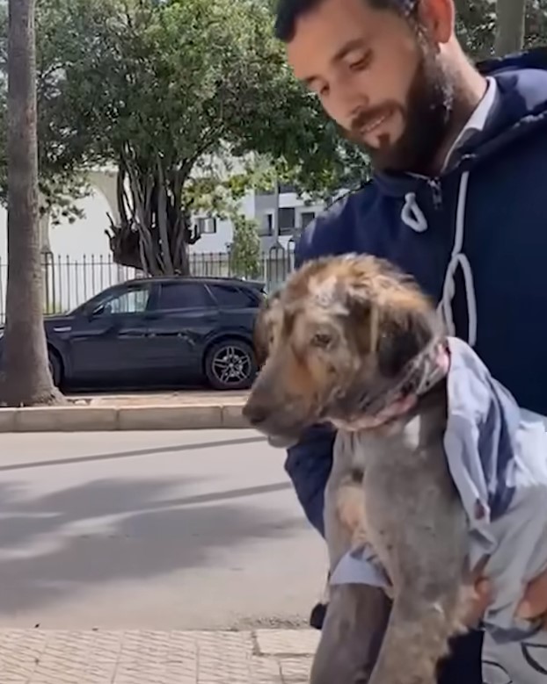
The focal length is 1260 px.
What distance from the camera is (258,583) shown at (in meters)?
7.38

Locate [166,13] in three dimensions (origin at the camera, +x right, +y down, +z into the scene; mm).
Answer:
(-1917, -5901, 22578)

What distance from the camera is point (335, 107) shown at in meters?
2.07

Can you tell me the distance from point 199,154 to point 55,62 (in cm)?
314

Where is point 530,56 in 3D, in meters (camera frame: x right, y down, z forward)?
(0.47, -0.52, 2.28)

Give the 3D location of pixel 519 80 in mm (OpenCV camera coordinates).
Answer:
(418, -445, 2139)

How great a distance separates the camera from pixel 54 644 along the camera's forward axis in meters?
6.23

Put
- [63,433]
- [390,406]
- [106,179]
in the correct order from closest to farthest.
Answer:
1. [390,406]
2. [63,433]
3. [106,179]

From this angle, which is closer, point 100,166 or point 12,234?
point 12,234

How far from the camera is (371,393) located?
1.76 m

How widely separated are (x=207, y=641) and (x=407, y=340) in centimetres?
479

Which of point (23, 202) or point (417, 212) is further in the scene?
point (23, 202)

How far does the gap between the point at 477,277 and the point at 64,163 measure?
22783 millimetres

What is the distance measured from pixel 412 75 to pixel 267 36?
21876 mm

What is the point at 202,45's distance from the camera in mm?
22578

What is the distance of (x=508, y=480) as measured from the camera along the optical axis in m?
1.83

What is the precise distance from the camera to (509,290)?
2004mm

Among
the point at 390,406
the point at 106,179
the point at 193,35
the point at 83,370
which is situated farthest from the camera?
the point at 106,179

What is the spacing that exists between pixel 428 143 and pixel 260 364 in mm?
472

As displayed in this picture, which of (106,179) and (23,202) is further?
(106,179)

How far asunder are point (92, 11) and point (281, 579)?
17.7m

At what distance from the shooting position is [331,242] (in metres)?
2.16

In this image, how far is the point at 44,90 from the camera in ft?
76.6
